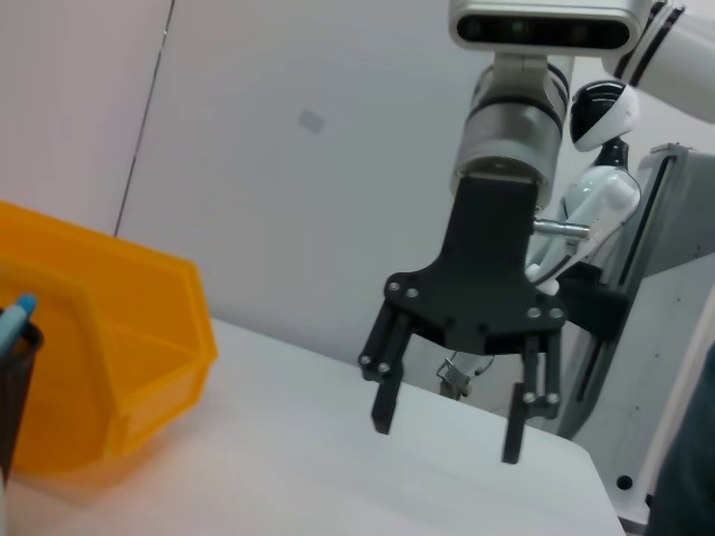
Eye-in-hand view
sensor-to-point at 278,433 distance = 54 cm
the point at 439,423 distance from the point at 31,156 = 47 cm
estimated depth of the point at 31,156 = 65 cm
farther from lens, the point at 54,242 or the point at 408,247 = The point at 408,247
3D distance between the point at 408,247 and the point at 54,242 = 42 cm
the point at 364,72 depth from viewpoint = 78 cm
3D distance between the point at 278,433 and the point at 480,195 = 27 cm
